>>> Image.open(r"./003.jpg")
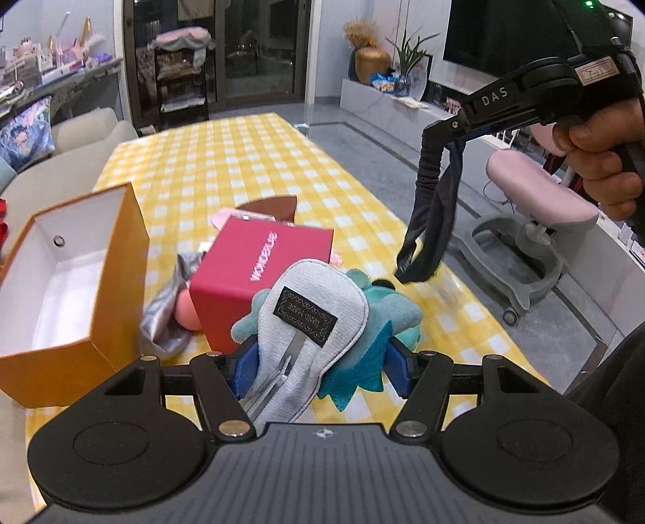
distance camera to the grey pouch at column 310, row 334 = 0.13 meters
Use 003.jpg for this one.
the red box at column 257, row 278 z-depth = 0.26 meters
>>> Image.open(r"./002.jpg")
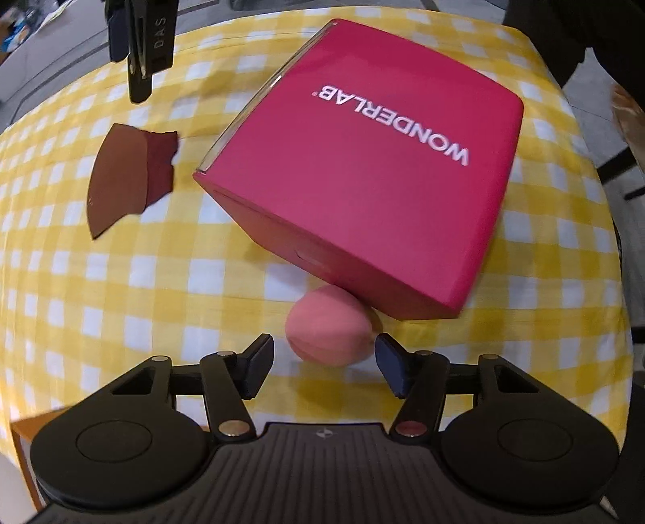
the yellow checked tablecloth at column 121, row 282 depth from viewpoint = 0.21 meters
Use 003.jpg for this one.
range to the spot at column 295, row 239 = 0.30 meters
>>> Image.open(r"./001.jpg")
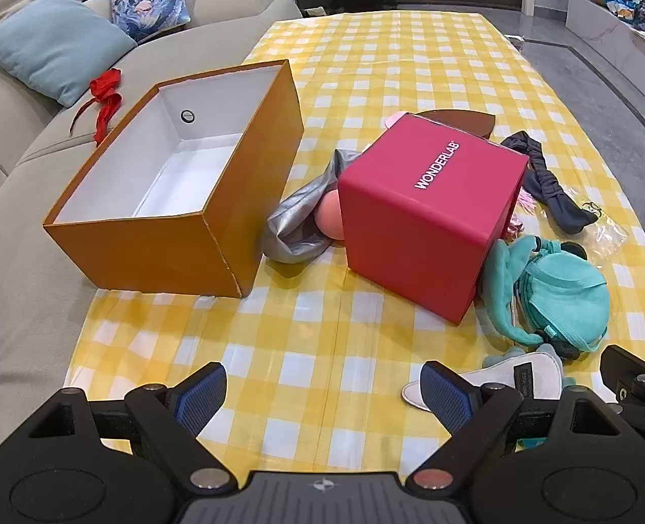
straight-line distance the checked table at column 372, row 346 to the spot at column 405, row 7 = 2.58 meters
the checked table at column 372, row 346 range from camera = 0.31 meters
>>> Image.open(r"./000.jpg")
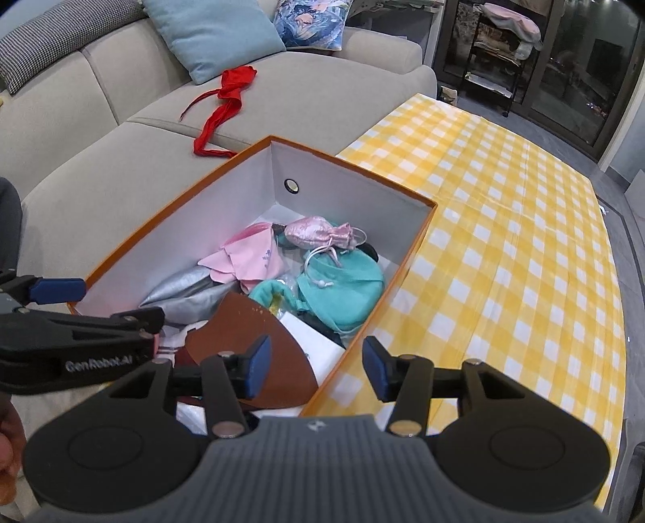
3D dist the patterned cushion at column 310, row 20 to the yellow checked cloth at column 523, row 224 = 1.03 meters
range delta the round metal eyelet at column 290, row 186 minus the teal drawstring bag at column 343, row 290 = 0.07 meters
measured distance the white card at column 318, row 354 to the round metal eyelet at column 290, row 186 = 0.22 meters
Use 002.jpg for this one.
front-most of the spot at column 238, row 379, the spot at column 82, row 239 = The spot at column 238, row 379
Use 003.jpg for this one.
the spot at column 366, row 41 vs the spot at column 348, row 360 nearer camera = The spot at column 348, row 360
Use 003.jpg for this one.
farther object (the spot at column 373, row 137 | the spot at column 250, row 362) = The spot at column 373, row 137
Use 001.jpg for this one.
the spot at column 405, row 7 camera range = 2.10 meters
